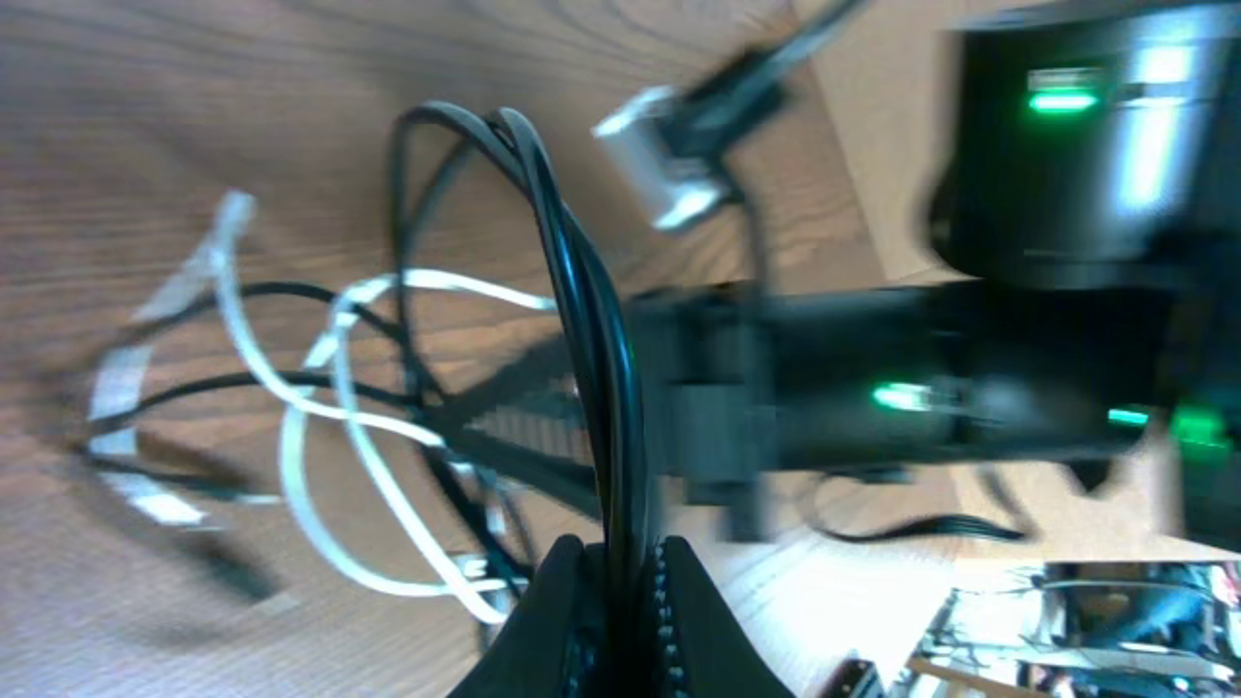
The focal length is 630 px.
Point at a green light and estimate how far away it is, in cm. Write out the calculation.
Position in the image: (898, 396)
Edges: (873, 396), (929, 396)
Apparent span = 929 − 873 = 56 px
Real span ≈ 1.5 cm
Distance from the camera = focal length × real span ÷ apparent span = 630 × 1.5 ÷ 56 = 16.9 cm
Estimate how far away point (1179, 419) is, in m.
0.150
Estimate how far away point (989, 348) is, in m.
0.168
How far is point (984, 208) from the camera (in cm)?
15.2
